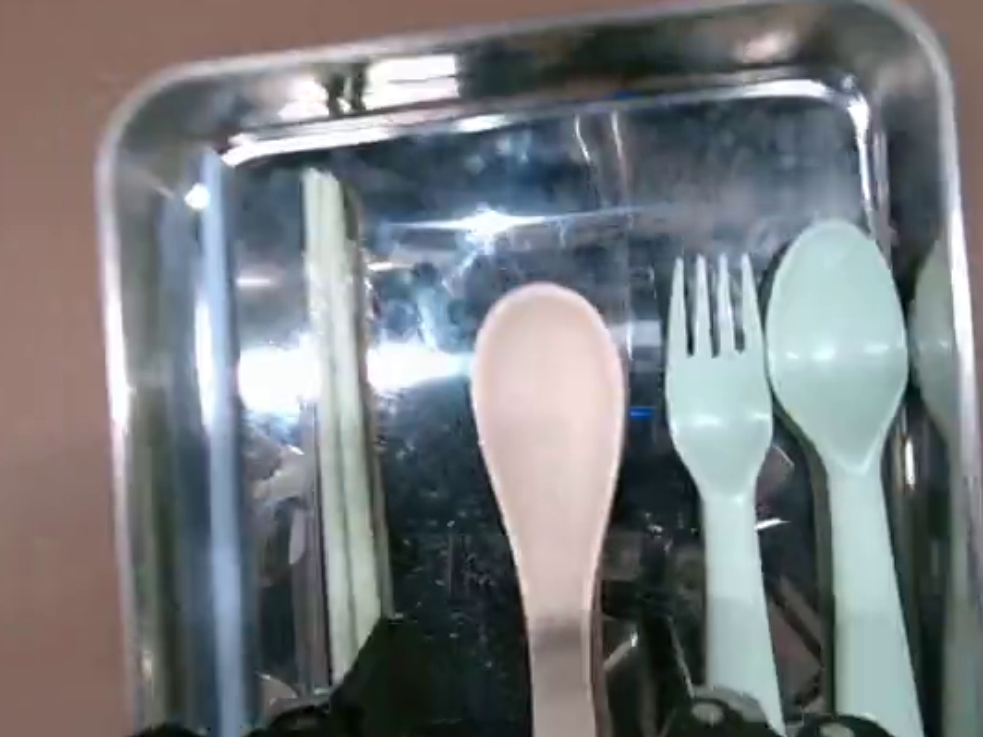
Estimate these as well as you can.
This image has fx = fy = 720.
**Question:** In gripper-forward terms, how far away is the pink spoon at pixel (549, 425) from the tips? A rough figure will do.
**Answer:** 2 centimeters.

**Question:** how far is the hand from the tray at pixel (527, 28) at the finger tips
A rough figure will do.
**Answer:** 14 centimeters.

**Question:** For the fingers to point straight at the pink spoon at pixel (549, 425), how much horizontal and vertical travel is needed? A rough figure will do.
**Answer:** Right: 0 centimeters / up: 4 centimeters.

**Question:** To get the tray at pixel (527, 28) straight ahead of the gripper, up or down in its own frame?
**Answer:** Up.

